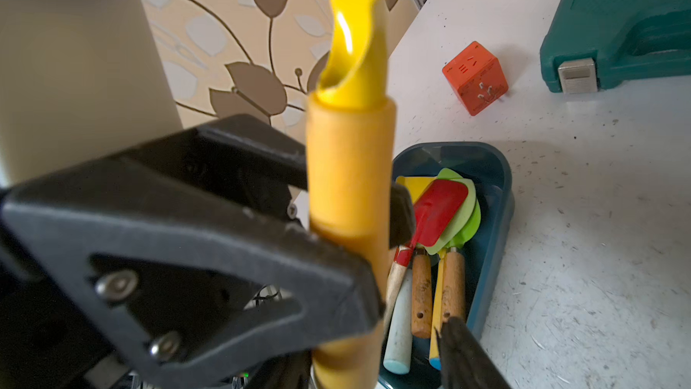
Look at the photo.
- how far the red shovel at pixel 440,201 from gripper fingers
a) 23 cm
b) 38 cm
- a) 23 cm
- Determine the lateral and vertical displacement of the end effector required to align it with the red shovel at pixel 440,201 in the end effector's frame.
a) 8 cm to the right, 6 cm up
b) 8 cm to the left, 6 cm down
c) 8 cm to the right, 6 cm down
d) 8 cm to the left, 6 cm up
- c) 8 cm to the right, 6 cm down
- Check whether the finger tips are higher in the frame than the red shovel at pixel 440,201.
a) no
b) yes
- a) no
